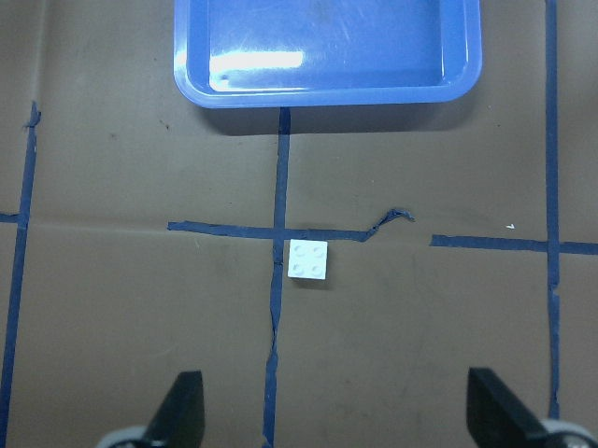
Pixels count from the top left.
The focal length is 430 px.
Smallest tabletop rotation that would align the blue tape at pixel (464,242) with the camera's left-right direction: 4 deg
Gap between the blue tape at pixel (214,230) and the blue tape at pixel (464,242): 2.2 centimetres
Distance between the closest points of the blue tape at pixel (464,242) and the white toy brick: 9.1 centimetres
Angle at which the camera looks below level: 84 deg
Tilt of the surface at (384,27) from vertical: 90 deg
